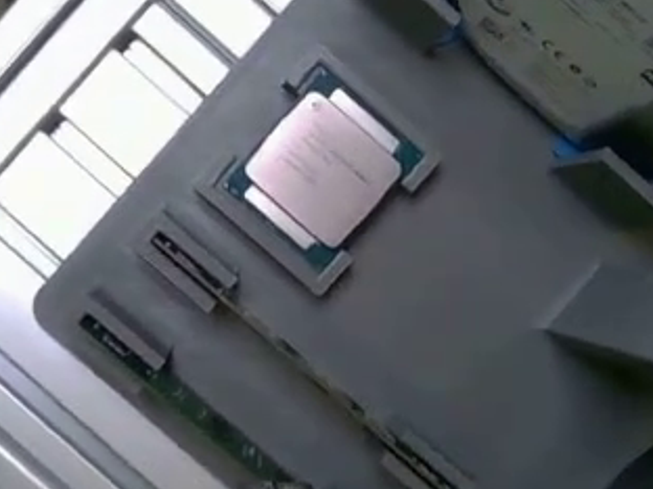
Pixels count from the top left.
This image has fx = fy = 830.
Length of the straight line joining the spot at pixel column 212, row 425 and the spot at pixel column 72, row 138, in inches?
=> 4.5 inches
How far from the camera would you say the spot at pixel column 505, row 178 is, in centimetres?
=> 30.4 centimetres
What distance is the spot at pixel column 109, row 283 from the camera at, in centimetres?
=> 28.6 centimetres
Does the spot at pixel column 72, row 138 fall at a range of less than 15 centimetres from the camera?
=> No
